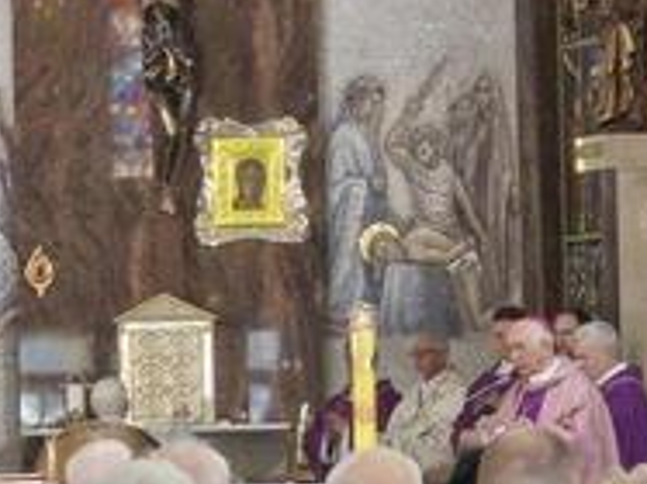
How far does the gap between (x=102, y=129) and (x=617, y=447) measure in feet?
25.0

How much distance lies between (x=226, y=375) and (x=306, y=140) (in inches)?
68.5

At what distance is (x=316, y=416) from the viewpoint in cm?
2306

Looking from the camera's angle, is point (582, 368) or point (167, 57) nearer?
point (582, 368)

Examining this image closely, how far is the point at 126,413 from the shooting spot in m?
23.4

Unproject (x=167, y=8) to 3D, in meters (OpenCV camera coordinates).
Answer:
(-1.10, -1.65, 25.51)

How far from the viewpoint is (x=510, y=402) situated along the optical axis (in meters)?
18.4

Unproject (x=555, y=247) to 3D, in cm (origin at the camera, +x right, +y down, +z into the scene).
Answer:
(157, 4, 2455)

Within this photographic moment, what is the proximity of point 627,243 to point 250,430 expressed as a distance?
9.47ft

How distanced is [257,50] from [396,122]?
121 centimetres

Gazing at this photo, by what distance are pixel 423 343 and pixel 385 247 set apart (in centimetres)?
352

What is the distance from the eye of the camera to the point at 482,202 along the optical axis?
24.9m

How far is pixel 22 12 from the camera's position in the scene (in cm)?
2588

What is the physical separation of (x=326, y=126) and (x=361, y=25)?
0.77 metres

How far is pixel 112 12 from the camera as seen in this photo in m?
25.8

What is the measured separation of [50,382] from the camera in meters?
25.3

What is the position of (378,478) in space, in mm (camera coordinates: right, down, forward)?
(123, 524, 7991)

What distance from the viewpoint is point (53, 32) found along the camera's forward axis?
25.8m

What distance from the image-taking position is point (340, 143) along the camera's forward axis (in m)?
25.3
